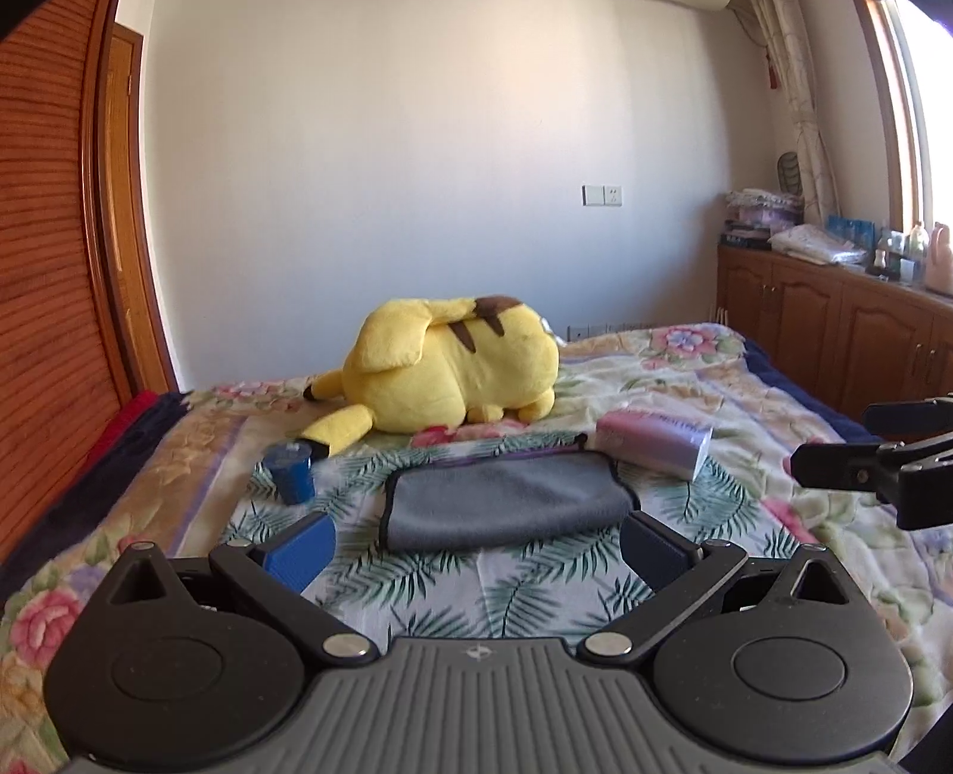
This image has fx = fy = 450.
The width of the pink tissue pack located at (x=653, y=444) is 7.5cm.
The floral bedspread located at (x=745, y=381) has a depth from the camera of 85.4cm.
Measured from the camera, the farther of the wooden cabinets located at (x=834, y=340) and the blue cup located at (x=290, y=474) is the wooden cabinets.
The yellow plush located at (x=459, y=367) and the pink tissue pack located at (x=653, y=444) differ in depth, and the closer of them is the pink tissue pack.
